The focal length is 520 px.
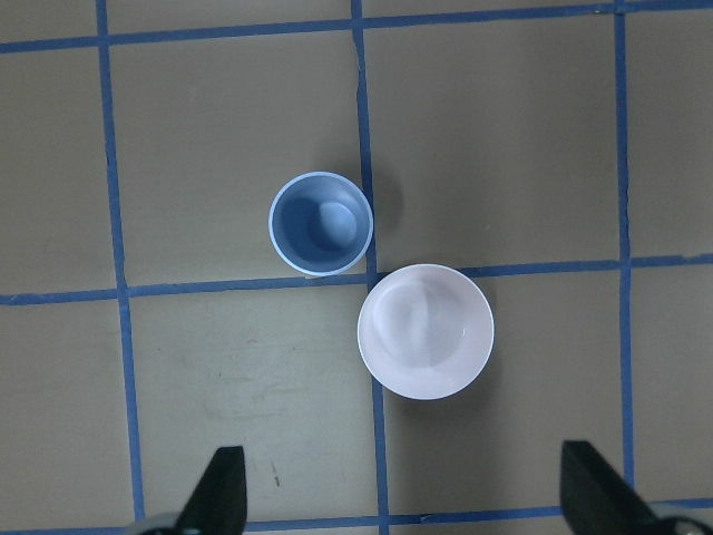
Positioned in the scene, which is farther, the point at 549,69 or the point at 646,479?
the point at 646,479

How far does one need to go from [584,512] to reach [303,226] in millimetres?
393

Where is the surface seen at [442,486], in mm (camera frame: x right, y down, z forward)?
(76, 217, 514)

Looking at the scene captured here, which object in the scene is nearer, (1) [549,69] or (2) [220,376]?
(1) [549,69]

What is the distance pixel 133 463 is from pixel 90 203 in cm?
25.6

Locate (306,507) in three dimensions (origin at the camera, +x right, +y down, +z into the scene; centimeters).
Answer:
(-5.8, 23.8, 51.3)

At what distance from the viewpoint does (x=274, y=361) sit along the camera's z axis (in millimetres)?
501

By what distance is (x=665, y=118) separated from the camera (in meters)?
0.470

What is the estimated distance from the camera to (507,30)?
46.3 centimetres

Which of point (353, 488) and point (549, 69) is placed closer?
point (549, 69)

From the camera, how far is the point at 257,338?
499mm

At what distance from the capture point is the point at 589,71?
0.466 metres

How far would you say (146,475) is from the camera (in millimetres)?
513

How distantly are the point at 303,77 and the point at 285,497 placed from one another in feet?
1.319

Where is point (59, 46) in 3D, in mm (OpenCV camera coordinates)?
(-278, -199, 471)

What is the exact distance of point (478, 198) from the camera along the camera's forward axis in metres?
0.483

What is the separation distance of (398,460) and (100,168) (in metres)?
0.396

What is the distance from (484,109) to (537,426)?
305mm

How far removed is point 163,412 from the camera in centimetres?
50.7

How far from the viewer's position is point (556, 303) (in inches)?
19.41

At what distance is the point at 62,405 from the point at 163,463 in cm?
11.3
